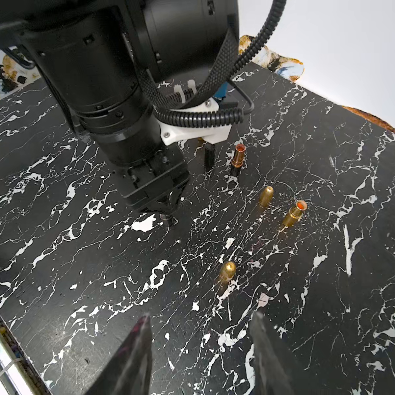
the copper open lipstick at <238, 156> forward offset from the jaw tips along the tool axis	0.303 metres
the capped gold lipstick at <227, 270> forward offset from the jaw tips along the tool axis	0.148 metres
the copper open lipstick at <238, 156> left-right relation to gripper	Right
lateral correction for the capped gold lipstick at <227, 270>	Right
